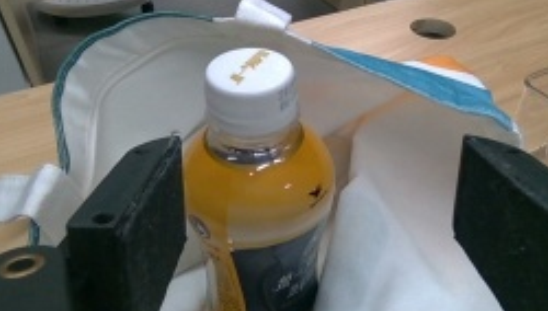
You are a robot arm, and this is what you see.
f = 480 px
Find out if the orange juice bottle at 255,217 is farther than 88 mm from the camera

Yes

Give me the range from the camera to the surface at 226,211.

That's 163 mm.

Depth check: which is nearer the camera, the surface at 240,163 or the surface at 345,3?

The surface at 240,163 is nearer.

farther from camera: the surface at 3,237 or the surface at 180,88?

Probably the surface at 3,237.

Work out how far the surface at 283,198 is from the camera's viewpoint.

Estimated at 163 mm.

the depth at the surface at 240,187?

Close to 162 mm.

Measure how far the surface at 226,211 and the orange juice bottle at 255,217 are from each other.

The distance is about 10 mm.

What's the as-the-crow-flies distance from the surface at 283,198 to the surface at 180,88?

I'd say 124 mm.

